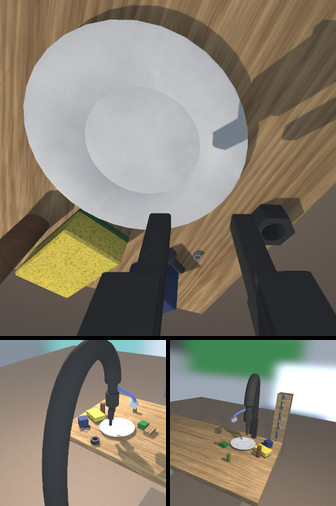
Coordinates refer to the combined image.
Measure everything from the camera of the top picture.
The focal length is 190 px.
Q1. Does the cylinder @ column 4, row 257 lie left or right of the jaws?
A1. left

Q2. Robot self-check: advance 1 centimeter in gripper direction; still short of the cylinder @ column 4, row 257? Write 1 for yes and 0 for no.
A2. 1

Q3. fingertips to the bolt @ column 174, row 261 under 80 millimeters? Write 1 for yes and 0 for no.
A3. 0

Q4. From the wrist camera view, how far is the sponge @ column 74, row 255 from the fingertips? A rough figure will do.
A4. 15 centimeters

